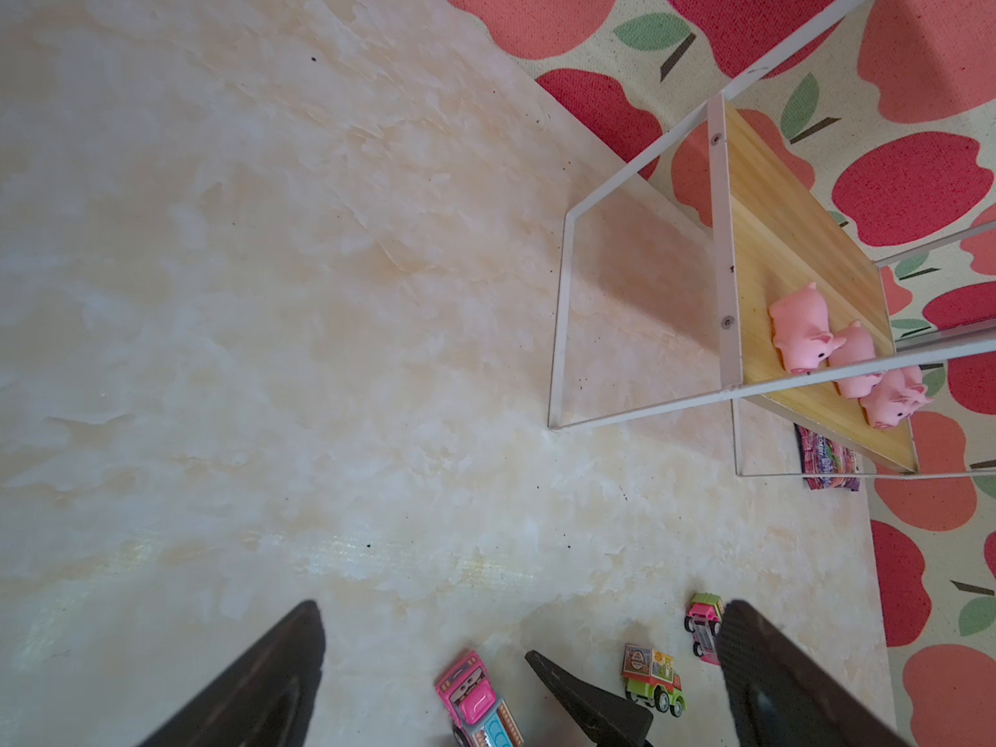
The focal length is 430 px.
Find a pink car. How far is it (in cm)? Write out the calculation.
Location: (484, 725)
Endpoints: (453, 728), (503, 701)
Apparent size = sqrt((503 - 453)**2 + (728 - 701)**2) = 57 px
Real size ~ 3.2 cm
Depth = focal length * real size / apparent size = 430 * 3.2 / 57 = 24.1 cm
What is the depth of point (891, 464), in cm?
36.4
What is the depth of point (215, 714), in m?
0.063
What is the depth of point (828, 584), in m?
0.581
